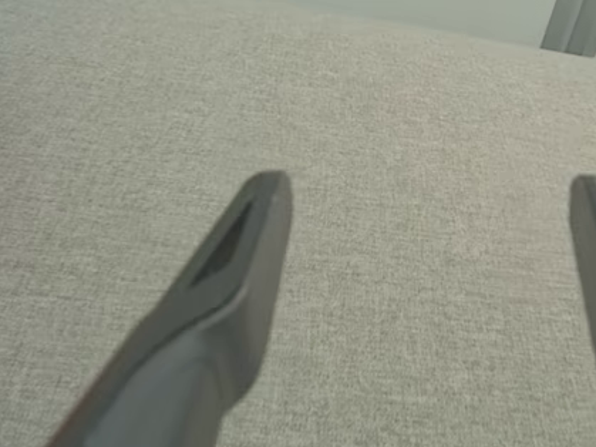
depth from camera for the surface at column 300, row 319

About 23.7 centimeters from the camera.

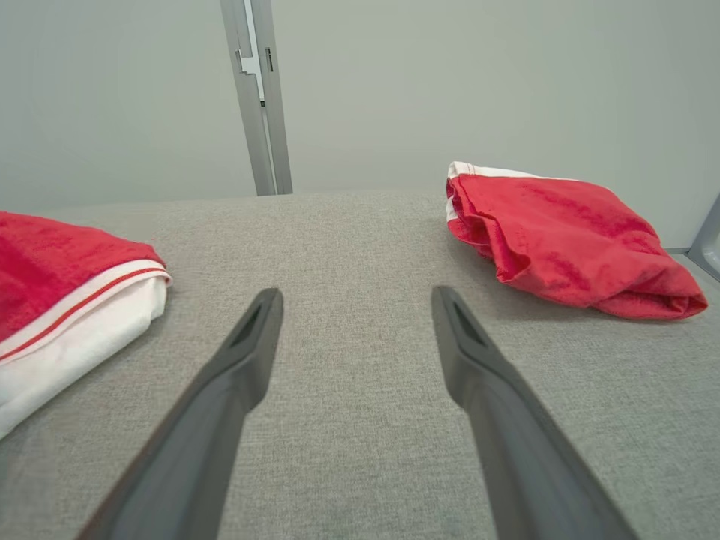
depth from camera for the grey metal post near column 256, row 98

About 64.5 centimeters from the camera.

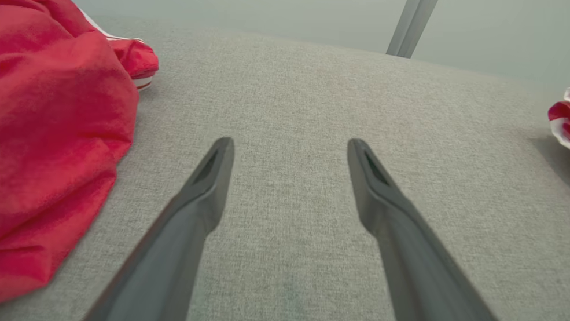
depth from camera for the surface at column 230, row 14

About 64.8 centimeters from the camera.

